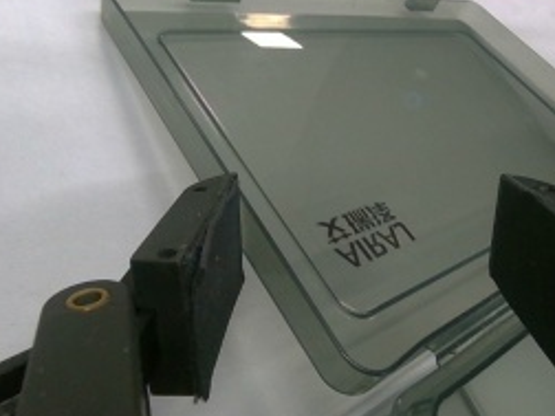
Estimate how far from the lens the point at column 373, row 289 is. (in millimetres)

128 millimetres

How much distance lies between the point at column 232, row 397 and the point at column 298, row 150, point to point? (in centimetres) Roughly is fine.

8 centimetres

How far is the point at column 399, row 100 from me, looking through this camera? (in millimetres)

190 millimetres

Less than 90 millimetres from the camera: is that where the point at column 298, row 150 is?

No

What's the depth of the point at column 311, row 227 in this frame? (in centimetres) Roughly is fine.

13 centimetres

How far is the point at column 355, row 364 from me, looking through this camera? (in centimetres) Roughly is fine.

9 centimetres

